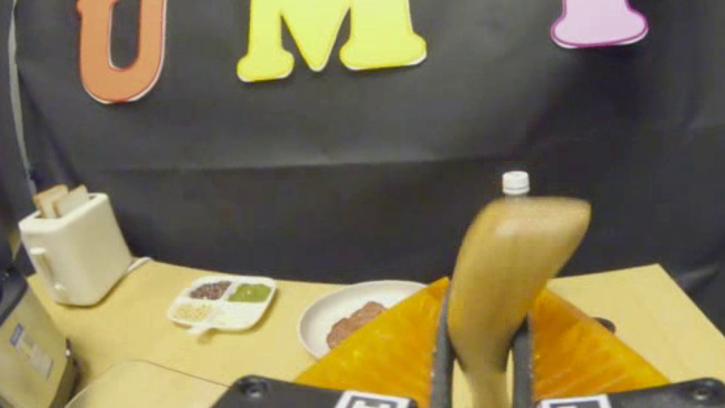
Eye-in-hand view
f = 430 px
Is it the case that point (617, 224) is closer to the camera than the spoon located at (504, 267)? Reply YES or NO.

NO.

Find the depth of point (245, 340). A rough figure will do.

~52 cm.

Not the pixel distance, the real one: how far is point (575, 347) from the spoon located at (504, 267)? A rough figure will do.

~3 cm.

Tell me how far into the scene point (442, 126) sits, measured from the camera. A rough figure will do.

~67 cm.

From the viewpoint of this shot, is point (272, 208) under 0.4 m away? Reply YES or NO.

NO.

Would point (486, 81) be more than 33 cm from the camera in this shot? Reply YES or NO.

YES.

